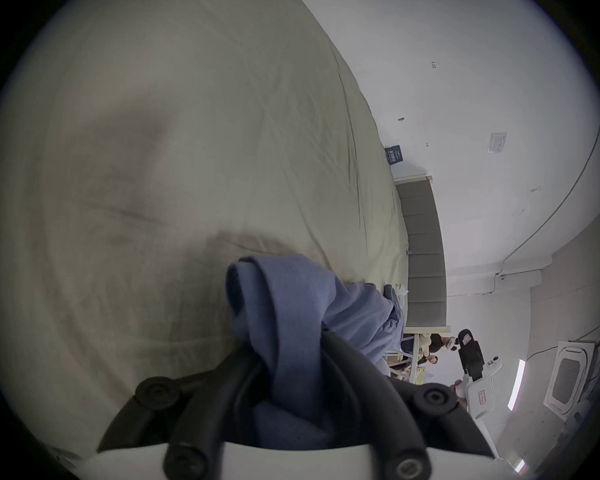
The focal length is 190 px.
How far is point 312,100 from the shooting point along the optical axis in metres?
0.18

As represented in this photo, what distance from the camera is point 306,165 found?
0.16 m

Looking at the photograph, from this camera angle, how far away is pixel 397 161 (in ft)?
4.13

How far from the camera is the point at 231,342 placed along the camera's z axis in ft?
0.27

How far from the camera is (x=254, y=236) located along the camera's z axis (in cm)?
10.3

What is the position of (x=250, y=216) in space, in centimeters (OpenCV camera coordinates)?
(-2.8, -1.3, 10.1)

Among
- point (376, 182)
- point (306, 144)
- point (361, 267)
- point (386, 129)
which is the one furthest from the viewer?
point (386, 129)

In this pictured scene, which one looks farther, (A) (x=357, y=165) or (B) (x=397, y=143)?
(B) (x=397, y=143)

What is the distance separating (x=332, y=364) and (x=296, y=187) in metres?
0.12

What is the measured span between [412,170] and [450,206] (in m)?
0.82

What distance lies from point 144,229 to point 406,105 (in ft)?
4.27

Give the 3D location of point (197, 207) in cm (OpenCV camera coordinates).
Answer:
(-4.5, -1.4, 7.3)

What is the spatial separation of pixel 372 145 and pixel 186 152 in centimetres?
60.6

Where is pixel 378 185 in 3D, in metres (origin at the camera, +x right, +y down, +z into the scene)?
(0.222, -0.154, 0.491)

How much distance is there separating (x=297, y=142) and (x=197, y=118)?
0.309 feet

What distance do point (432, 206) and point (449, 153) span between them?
1.492ft

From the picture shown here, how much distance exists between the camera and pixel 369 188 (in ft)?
1.24

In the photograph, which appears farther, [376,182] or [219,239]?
[376,182]

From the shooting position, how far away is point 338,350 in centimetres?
7.2

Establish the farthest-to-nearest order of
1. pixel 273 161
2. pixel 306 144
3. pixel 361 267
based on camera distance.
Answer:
1. pixel 361 267
2. pixel 306 144
3. pixel 273 161

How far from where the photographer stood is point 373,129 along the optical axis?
68.0 cm

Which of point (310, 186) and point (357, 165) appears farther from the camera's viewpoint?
point (357, 165)

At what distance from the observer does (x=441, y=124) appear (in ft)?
2.75
